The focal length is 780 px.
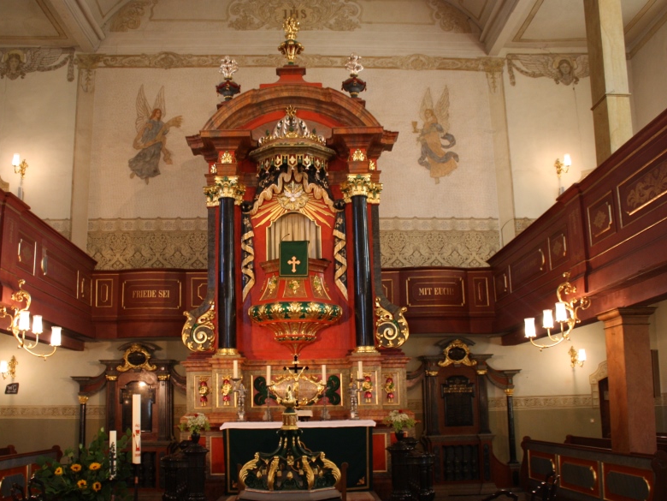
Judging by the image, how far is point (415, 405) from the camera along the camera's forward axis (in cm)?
1511

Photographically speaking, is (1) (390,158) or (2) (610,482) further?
(1) (390,158)

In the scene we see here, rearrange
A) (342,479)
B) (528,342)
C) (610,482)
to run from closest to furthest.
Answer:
(342,479), (610,482), (528,342)

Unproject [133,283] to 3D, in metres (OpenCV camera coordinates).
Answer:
(-3.77, 0.63, 14.56)

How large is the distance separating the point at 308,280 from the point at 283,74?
13.0 ft

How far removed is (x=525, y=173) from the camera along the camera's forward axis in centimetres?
1654

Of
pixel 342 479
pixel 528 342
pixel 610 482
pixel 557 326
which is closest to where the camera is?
pixel 342 479

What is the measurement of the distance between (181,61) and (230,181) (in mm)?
4855

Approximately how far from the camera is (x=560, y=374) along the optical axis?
15.6m

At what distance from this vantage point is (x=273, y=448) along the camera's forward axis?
35.0 ft

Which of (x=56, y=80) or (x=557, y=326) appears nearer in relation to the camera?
(x=557, y=326)

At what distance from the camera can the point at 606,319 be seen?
10392mm

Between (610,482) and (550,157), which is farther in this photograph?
(550,157)

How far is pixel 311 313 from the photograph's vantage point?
39.9 feet

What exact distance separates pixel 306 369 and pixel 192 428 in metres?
2.24

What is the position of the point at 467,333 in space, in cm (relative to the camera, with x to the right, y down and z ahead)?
(258, 160, 1515)

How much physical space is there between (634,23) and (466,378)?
799cm

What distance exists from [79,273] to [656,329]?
417 inches

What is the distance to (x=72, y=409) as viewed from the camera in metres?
14.7

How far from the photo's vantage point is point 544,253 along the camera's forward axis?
40.7ft

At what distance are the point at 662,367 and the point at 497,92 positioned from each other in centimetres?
662

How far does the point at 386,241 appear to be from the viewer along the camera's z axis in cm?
1597

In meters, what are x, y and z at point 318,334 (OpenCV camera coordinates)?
(-0.25, 1.38, 12.82)
